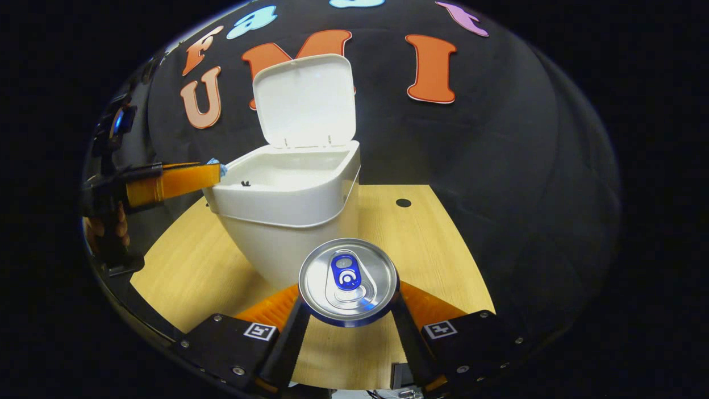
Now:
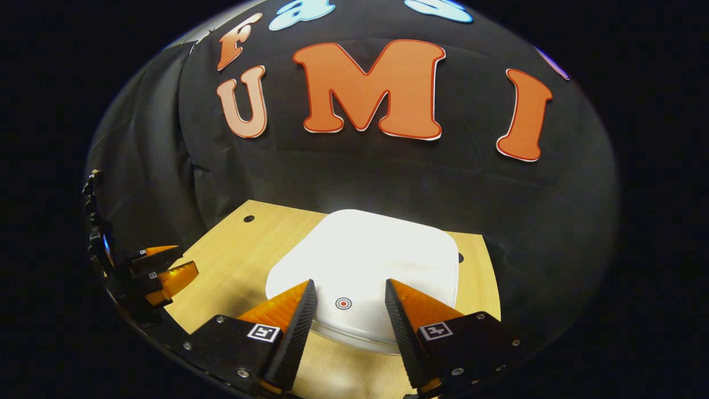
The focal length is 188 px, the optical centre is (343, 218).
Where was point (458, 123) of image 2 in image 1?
[369, 82]
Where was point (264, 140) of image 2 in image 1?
[219, 126]
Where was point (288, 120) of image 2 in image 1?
[238, 105]
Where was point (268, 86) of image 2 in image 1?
[222, 81]
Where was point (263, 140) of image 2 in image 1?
[218, 126]
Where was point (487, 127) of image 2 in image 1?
[395, 80]
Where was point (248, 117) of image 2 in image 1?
[206, 110]
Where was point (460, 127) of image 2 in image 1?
[371, 84]
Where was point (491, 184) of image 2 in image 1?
[414, 128]
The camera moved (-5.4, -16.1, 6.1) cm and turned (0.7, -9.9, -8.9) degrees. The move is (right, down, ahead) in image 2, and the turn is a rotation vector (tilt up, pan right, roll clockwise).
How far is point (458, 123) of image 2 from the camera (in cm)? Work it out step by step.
Match in image 1: (369, 82)
Lens distortion: too large to triangulate
Depth ≈ 30.8 cm
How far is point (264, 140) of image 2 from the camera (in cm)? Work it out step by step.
Match in image 1: (219, 126)
Lens distortion: too large to triangulate
Depth ≈ 52.2 cm
